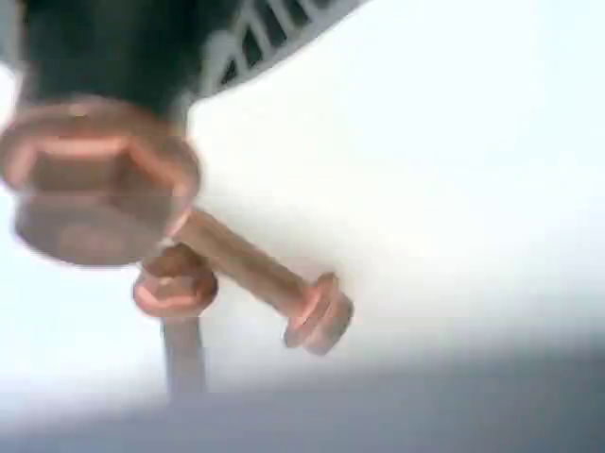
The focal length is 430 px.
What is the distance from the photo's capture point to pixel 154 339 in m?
0.206

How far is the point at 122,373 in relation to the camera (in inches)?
7.64

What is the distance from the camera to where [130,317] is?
21.0 centimetres

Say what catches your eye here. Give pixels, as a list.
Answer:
- black sleeve (104,42)

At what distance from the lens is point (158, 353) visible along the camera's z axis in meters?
0.202

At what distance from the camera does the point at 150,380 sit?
19.5 centimetres

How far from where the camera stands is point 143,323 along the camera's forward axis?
21.0cm

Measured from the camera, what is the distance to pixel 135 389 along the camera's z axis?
191 mm
